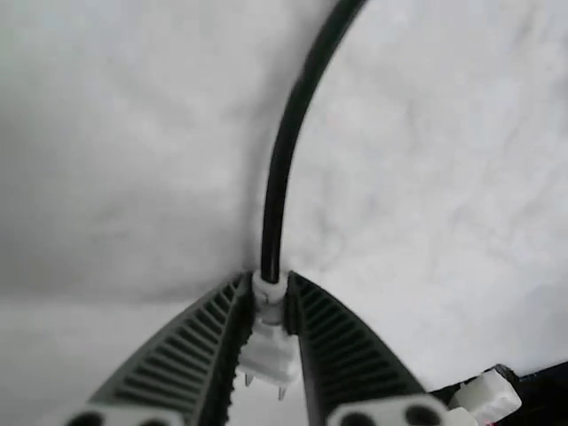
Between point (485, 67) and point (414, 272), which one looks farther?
point (414, 272)

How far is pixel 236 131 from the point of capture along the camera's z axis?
81 millimetres

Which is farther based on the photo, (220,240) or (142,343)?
(142,343)

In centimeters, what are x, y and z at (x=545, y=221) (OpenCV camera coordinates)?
(9.1, 0.2, 14.1)

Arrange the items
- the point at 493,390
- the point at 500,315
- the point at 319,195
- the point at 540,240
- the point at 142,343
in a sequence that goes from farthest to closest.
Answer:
the point at 493,390 → the point at 500,315 → the point at 540,240 → the point at 142,343 → the point at 319,195

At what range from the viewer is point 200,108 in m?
0.076

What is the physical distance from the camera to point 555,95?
0.321 feet

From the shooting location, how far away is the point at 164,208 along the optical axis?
0.298 feet

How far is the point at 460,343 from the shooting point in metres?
0.205

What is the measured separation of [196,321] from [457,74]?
0.270 ft

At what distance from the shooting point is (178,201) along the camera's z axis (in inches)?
3.56

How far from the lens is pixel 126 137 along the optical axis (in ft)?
0.249

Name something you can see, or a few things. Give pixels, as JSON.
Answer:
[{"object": "plug", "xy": [265, 348]}]

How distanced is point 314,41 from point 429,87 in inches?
1.16

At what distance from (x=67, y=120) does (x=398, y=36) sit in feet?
0.204

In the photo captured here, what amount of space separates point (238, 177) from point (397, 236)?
5.8cm

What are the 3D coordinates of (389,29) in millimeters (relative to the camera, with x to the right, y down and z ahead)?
(19, -34, 74)

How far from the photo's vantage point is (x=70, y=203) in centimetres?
8.3
